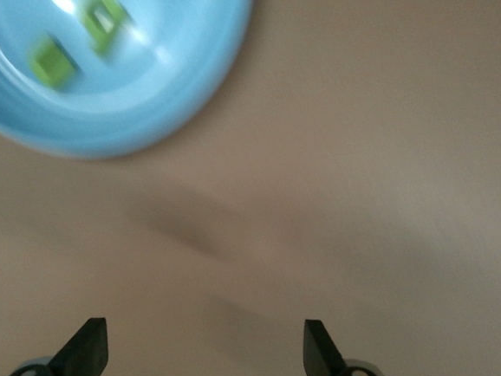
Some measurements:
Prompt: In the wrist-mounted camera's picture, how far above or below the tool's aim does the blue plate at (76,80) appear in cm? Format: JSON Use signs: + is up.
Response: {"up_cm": 14.0}

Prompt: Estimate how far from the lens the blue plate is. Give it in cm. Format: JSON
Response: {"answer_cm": 20.7}

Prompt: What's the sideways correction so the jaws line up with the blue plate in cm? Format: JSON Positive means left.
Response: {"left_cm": 8.3}

